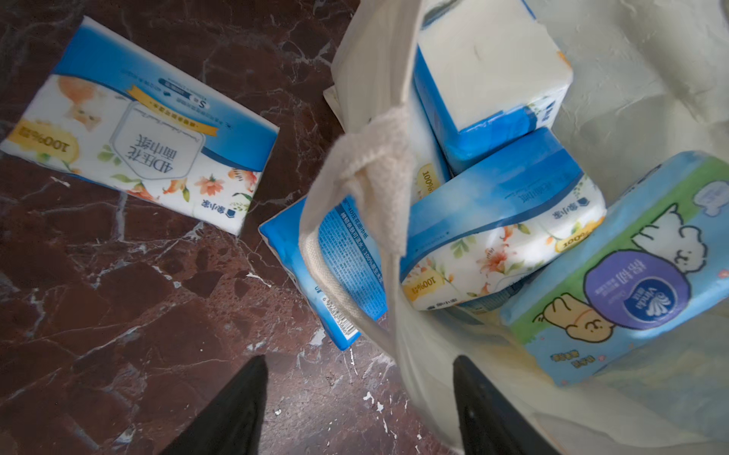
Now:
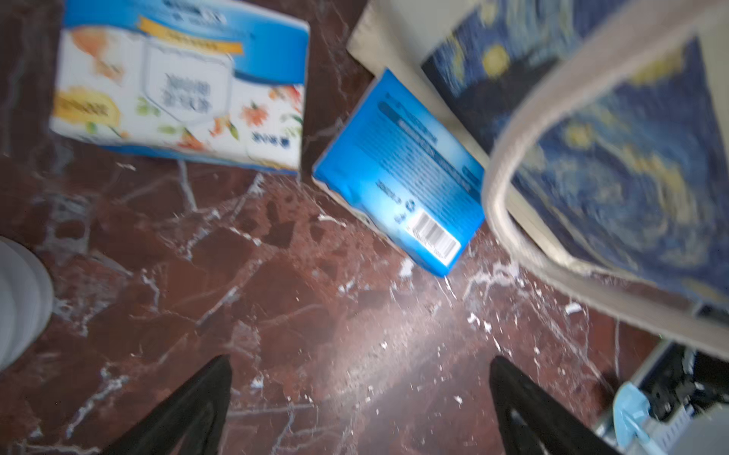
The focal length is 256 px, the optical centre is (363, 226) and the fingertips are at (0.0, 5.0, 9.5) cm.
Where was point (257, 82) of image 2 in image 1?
[221, 161]
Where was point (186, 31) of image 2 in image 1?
[170, 107]
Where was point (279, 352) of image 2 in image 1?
[163, 404]
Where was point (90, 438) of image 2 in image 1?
out of view
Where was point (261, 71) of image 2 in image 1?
[227, 154]
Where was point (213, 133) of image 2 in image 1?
[166, 191]
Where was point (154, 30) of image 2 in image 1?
[141, 98]
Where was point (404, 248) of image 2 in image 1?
[320, 318]
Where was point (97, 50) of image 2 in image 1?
[80, 98]
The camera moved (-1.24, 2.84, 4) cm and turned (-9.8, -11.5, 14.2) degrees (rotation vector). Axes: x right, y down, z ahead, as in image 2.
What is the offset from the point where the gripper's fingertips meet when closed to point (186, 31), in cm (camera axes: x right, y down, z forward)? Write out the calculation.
Match in image 1: (170, 107)
Lens distortion: small
With the camera's turn undone = (170, 107) rotated by (9.8, 11.5, -14.2) degrees = (204, 114)
Parallax in y = 114 - 31 = 83 px
Pixels from centre = 114 - 226 = -112 px
Depth = (focal length · move down - pixels from centre · move ahead) / parallax = (256 · 2.84 - (-112) · 4) / 83 = (727.04 - (-448)) / 83 = 1175.04 / 83 = 14.2 cm
Right of the camera ≈ -9.8 cm
Down from the camera ≈ -10.2 cm
From the fingertips = (right, down, depth) - fingertips = (-9.8, -10.2, 14.2) - (0.0, 5.0, 9.5) = (-9.8, -15.2, 4.7) cm
Between the fingers? no
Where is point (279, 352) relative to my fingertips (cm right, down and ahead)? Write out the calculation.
Match in image 1: (163, 404)
Lens distortion: small
With the camera's turn undone = (163, 404) rotated by (9.8, 11.5, -14.2) degrees = (283, 360)
Parallax in y = 360 - 352 = 8 px, too small to triangulate
Depth ≈ 23.6 cm
Right of the camera ≈ -7.7 cm
Down from the camera ≈ 10.9 cm
From the fingertips = (right, down, depth) - fingertips = (-7.7, 10.9, 23.6) - (0.0, 5.0, 9.5) = (-7.7, 5.9, 14.1) cm
Between the fingers? no
